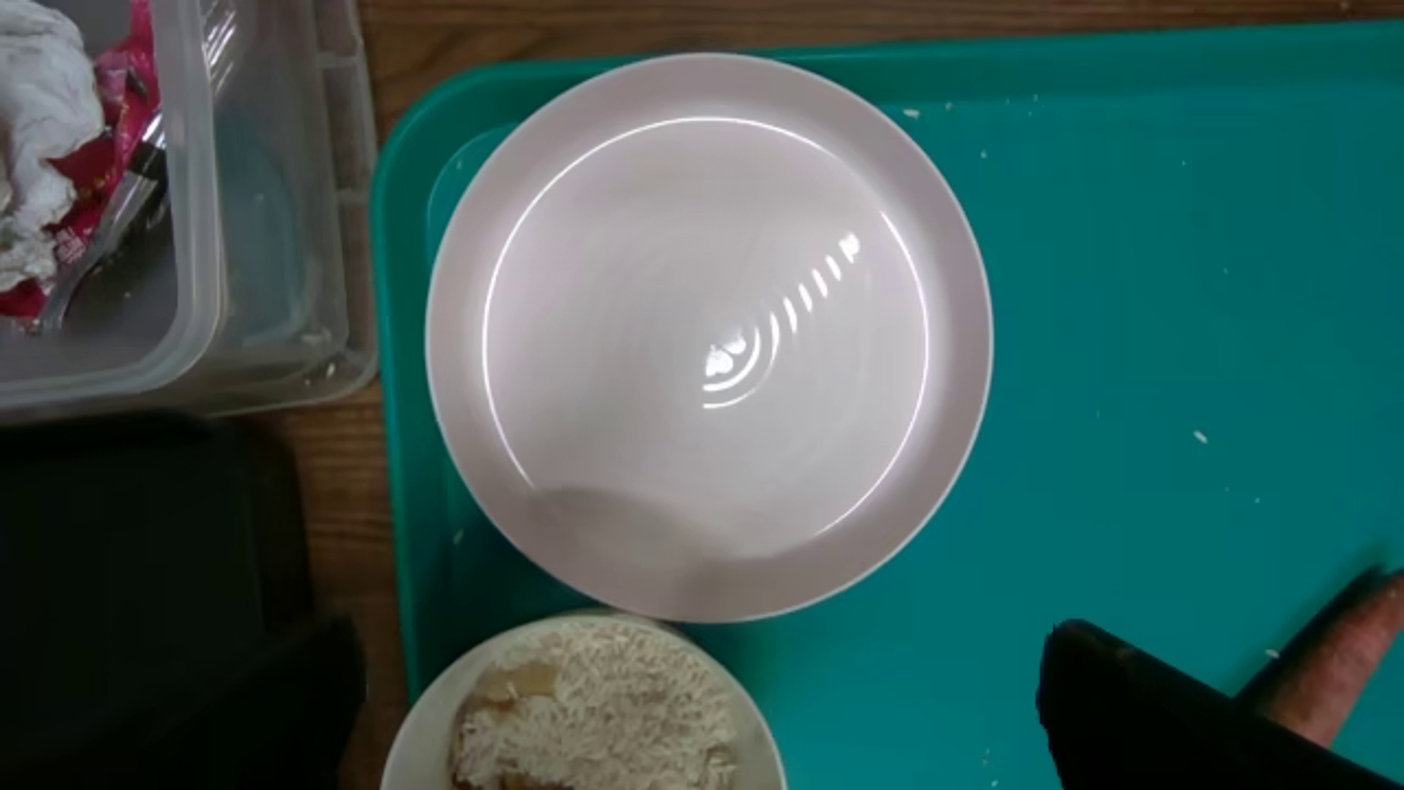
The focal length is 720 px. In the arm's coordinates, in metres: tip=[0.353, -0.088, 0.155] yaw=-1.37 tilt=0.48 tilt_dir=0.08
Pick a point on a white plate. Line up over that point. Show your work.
White plate: at (714, 336)
Going straight down, the gripper lands at: (673, 500)
Offset right in the picture ≈ 0.014 m
Offset up in the picture ≈ 0.057 m
Picture right, in the arm's axes = (cos(yaw), sin(yaw)) = (cos(-1.37), sin(-1.37)) = (0.199, -0.980)
Picture up, in the arm's axes = (-sin(yaw), cos(yaw)) = (0.980, 0.199)
Move = offset right × picture right + offset up × picture up = 0.014 × (0.199, -0.980) + 0.057 × (0.980, 0.199) = (0.059, -0.002) m
Target = tip + move = (0.353, -0.088) + (0.059, -0.002) = (0.412, -0.090) m
Length of the move = √(0.059² + (-0.002)²) = 0.059 m
Lined up already (within 0.02 m)? 0.059 ≥ 0.02, so no
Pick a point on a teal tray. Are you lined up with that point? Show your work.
Teal tray: at (1172, 163)
Going straight down, the gripper lands at: (673, 500)
Offset right in the picture ≈ 0.185 m
Offset up in the picture ≈ 0.126 m
Picture right, in the arm's axes = (cos(yaw), sin(yaw)) = (cos(-1.37), sin(-1.37)) = (0.199, -0.980)
Picture up, in the arm's axes = (-sin(yaw), cos(yaw)) = (0.980, 0.199)
Move = offset right × picture right + offset up × picture up = 0.185 × (0.199, -0.980) + 0.126 × (0.980, 0.199) = (0.160, -0.156) m
Target = tip + move = (0.353, -0.088) + (0.160, -0.156) = (0.513, -0.244) m
Length of the move = √(0.160² + (-0.156)²) = 0.223 m
Lined up (within 0.02 m)? 0.223 ≥ 0.02, so no
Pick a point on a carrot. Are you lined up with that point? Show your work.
Carrot: at (1308, 703)
Going straight down, the gripper lands at: (673, 500)
Offset right in the picture ≈ 0.222 m
Offset up in the picture ≈ -0.069 m
Picture right, in the arm's axes = (cos(yaw), sin(yaw)) = (cos(-1.37), sin(-1.37)) = (0.199, -0.980)
Picture up, in the arm's axes = (-sin(yaw), cos(yaw)) = (0.980, 0.199)
Move = offset right × picture right + offset up × picture up = 0.222 × (0.199, -0.980) + (-0.069) × (0.980, 0.199) = (-0.023, -0.231) m
Target = tip + move = (0.353, -0.088) + (-0.023, -0.231) = (0.330, -0.319) m
Length of the move = √((-0.023)² + (-0.231)²) = 0.232 m
Lined up (within 0.02 m)? 0.232 ≥ 0.02, so no
